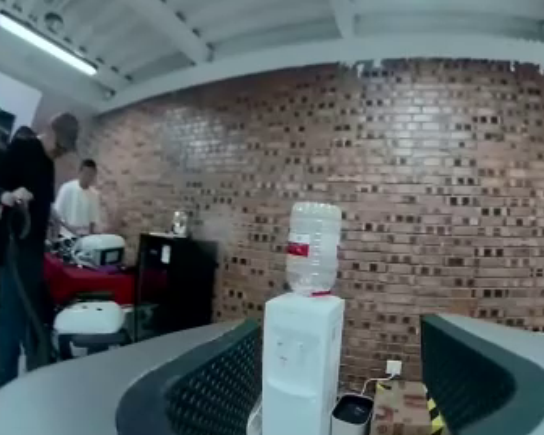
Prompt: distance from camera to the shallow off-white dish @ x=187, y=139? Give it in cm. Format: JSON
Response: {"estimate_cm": null}

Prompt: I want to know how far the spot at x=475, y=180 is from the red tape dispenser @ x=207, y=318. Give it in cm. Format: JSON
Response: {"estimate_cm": null}

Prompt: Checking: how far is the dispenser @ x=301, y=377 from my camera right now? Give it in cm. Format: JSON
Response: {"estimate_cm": 103.2}

